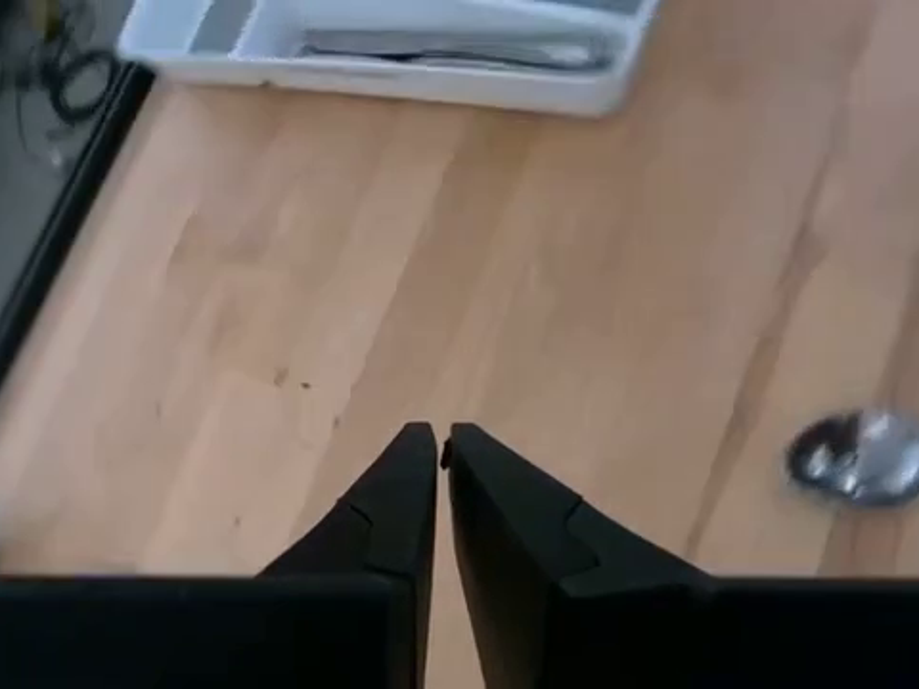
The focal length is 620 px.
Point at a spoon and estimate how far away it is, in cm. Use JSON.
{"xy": [868, 456], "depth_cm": 24.1}
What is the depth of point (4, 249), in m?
2.047
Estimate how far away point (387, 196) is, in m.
0.390
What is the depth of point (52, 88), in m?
2.169
